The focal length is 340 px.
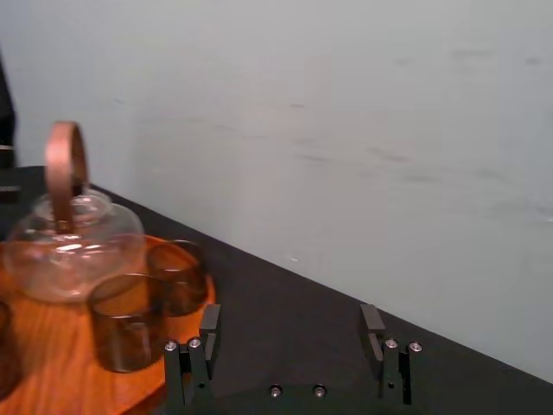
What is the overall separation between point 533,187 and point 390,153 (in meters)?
0.13

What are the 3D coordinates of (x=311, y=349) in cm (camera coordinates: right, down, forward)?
(3.3, 13.6, 33.5)

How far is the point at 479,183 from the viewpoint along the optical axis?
0.33 m

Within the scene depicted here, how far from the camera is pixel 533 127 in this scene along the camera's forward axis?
297 millimetres

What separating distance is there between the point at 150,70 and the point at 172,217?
248 millimetres

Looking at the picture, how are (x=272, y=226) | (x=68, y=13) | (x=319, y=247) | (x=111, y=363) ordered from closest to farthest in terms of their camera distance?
(x=111, y=363), (x=319, y=247), (x=272, y=226), (x=68, y=13)

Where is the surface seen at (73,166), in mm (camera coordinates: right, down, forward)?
(-250, -57, 413)

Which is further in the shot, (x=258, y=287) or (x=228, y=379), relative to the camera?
(x=258, y=287)

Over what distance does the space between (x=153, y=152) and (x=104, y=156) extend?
6.40 inches

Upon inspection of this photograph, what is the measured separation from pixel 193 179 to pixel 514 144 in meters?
0.43

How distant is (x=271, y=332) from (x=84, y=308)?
200mm

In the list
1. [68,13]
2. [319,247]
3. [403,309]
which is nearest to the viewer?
[403,309]

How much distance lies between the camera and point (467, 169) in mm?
333

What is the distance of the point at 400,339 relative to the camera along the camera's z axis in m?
0.36

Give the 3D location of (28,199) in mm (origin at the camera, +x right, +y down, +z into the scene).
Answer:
(-464, -25, 624)

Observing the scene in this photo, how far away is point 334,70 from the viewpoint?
0.38 m

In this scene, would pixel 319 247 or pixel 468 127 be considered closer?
pixel 468 127

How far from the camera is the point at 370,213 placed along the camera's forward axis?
398mm

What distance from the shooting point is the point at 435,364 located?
0.33m

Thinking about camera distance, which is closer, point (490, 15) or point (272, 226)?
point (490, 15)

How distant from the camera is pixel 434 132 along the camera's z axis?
1.117ft

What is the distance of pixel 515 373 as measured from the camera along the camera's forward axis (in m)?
0.33

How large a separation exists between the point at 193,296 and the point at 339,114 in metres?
0.26
